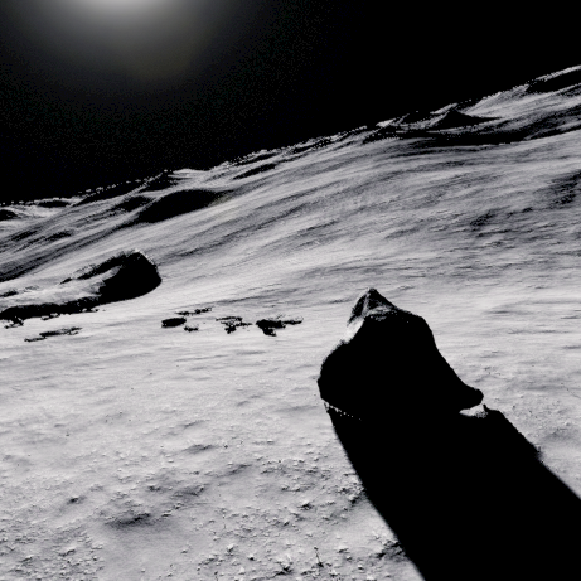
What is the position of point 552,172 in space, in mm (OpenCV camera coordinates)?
(33262, -15259, 55023)

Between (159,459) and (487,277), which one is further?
(487,277)

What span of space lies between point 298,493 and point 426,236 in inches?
1456

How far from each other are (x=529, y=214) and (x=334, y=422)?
39.9 meters

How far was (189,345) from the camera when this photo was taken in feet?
51.3

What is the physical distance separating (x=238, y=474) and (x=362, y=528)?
2287 millimetres

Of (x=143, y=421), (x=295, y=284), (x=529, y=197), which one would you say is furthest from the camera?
(x=529, y=197)

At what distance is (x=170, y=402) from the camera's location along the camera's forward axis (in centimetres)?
1014

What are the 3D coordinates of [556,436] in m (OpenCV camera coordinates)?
(4.73, 2.63, 7.85)

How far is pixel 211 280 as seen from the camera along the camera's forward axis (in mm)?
42799

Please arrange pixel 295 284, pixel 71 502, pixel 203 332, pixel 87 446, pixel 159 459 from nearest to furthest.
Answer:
pixel 71 502, pixel 159 459, pixel 87 446, pixel 203 332, pixel 295 284

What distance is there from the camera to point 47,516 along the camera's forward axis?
6354 mm

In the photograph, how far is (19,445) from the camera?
8567mm

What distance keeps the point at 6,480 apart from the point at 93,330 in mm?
14475

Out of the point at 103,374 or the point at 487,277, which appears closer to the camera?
the point at 103,374

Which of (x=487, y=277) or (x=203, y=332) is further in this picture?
(x=487, y=277)

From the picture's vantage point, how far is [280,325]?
1852 cm

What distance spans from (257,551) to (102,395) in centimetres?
732

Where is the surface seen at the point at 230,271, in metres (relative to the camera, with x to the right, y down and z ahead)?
(-7.31, -2.23, 46.93)

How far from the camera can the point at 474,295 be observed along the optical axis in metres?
21.9

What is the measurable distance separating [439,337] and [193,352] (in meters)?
8.88

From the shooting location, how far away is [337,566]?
5315 millimetres

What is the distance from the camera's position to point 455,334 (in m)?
15.4
